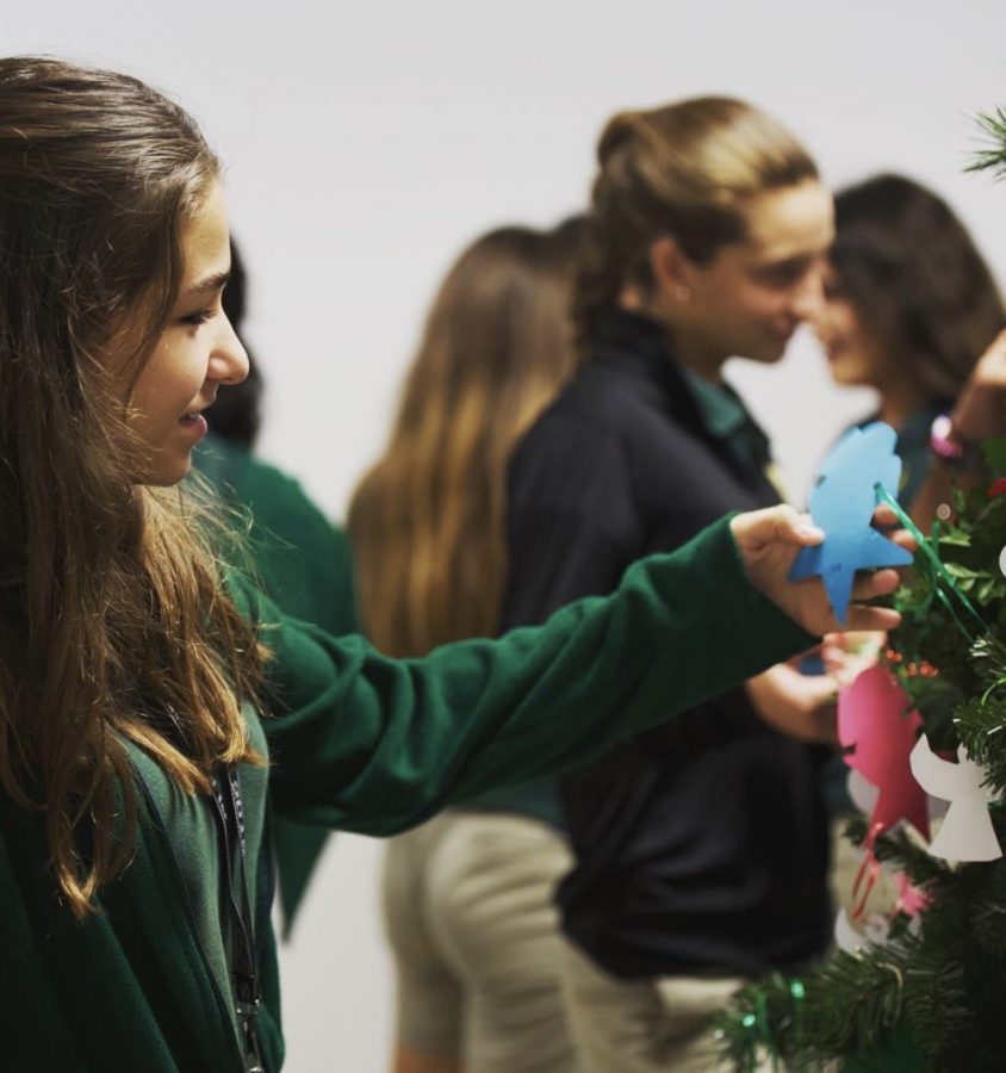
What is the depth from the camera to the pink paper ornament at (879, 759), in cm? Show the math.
Edges: (872, 666), (887, 829)
Physical span parallel to the image plane: about 10.7 cm
Span in pixels = sqrt((887 - 872)^2 + (829 - 666)^2) = 164 px
Focal length: about 3260 px
Depth = focal length * physical span / span in pixels = 3260 * 10.7 / 164 = 212.7 cm
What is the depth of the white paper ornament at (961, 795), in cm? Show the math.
Edges: (925, 736), (954, 864)
Physical span parallel to the image plane: about 8.0 cm
Span in pixels = sqrt((954 - 925)^2 + (864 - 736)^2) = 131 px
Depth = focal length * physical span / span in pixels = 3260 * 8.0 / 131 = 199.1 cm
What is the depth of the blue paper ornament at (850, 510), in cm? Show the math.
Edges: (889, 425), (839, 623)
Physical span parallel to the image plane: about 13.1 cm
Span in pixels = sqrt((889 - 839)^2 + (623 - 425)^2) = 204 px
Depth = focal length * physical span / span in pixels = 3260 * 13.1 / 204 = 209.3 cm
